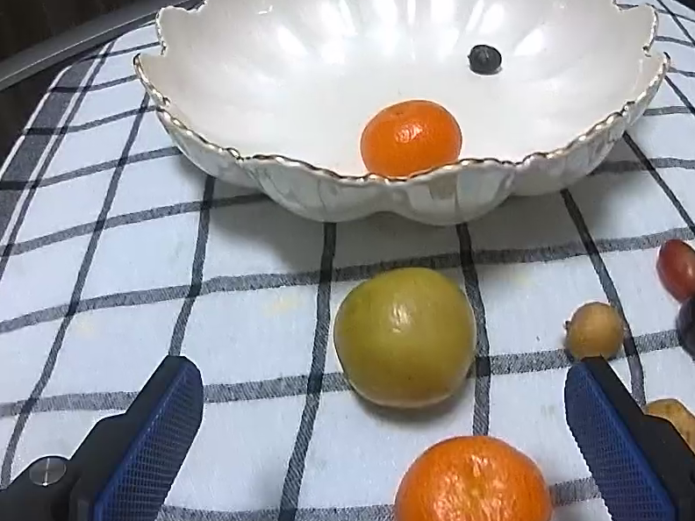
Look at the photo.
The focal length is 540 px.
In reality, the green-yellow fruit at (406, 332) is 0.045 m wide.
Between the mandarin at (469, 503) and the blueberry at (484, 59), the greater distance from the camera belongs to the blueberry.
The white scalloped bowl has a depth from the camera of 0.335 m.
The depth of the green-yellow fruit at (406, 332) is 0.163 m.
